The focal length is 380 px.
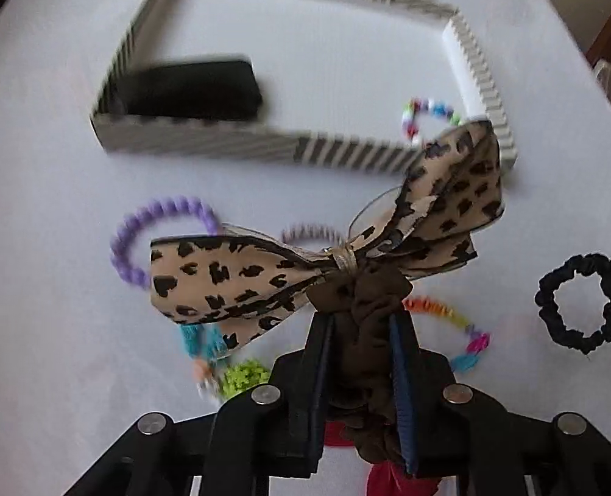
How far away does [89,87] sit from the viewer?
255mm

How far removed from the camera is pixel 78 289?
0.206m

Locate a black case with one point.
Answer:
[193, 92]

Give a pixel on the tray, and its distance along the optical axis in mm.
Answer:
(217, 138), 234 mm

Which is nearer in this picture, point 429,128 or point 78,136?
point 78,136

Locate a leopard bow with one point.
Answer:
[315, 251]

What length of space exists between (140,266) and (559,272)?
253mm

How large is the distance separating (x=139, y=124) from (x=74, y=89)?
10.9 centimetres

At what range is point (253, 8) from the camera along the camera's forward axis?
1.044 ft

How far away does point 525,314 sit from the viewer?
0.857ft

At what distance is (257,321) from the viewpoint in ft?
0.435

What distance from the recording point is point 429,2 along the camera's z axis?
1.101ft

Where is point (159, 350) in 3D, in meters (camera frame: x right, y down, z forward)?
(-0.088, 0.061, 0.206)

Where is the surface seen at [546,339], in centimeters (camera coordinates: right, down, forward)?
(19.6, 8.0, 25.7)

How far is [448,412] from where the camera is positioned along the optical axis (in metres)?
0.073

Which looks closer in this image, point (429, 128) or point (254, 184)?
point (254, 184)

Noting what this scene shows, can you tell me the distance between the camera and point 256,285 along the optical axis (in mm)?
122

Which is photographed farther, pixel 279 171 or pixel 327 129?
pixel 327 129

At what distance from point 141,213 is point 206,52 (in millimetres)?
159

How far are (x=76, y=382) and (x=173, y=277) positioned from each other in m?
0.137
